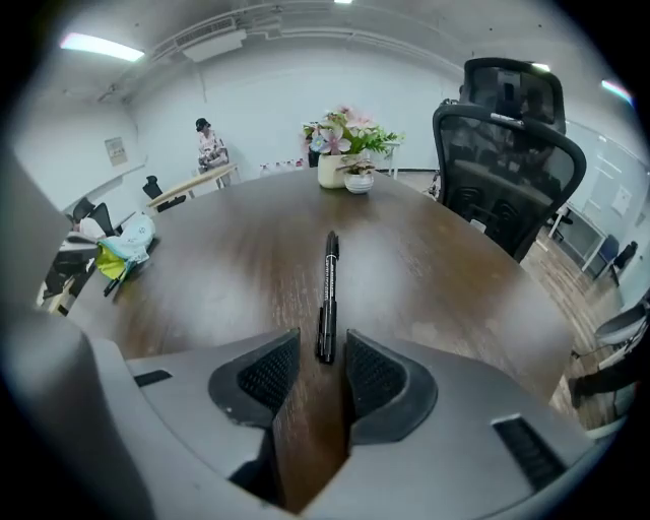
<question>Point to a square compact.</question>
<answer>not in this picture</answer>
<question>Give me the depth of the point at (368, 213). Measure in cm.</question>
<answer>around 24.6 cm</answer>
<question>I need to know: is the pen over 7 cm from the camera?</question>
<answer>yes</answer>
